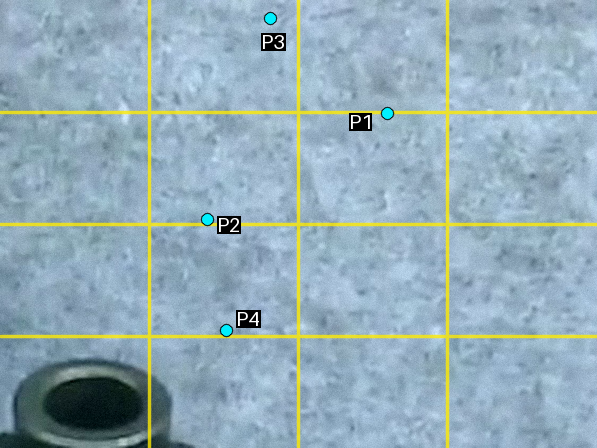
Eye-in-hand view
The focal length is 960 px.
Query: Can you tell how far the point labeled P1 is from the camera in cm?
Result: Approx. 14.8 cm
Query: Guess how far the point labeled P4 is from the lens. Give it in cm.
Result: Approx. 14.0 cm
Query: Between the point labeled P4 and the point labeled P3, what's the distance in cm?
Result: Approx. 4.8 cm
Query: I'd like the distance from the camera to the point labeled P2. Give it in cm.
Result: Approx. 14.3 cm
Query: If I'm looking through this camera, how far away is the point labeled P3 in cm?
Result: Approx. 15.0 cm
